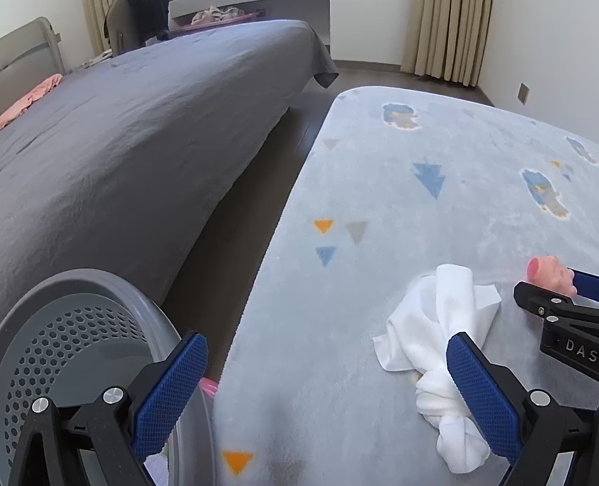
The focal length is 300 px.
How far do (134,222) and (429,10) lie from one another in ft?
6.515

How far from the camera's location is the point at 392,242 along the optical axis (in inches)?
8.61

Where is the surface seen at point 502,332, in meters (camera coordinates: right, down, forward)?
(0.134, 0.060, 0.160)

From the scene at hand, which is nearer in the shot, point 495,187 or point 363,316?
point 363,316

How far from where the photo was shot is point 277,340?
17.5 centimetres

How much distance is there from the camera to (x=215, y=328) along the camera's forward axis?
2.258 ft

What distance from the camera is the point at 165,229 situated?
1.622 ft

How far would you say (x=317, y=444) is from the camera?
131 millimetres

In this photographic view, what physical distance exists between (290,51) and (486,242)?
95.8cm

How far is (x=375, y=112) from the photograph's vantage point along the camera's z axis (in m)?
0.372

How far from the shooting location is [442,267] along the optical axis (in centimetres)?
17.8

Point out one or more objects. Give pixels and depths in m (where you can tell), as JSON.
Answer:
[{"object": "pig", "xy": [549, 272], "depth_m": 0.154}, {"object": "chair", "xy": [136, 15]}, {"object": "grey cover", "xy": [108, 157], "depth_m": 0.364}, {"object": "grey perforated trash basket", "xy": [83, 337], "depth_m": 0.242}]

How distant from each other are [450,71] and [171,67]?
1772mm

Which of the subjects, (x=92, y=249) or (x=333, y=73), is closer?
(x=92, y=249)

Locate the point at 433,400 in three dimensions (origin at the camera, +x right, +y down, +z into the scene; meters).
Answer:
(0.065, 0.079, 0.123)

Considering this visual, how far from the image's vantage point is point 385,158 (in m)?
0.294

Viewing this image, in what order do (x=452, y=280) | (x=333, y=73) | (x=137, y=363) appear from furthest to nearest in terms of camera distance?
1. (x=333, y=73)
2. (x=137, y=363)
3. (x=452, y=280)

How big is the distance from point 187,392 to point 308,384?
0.083 meters
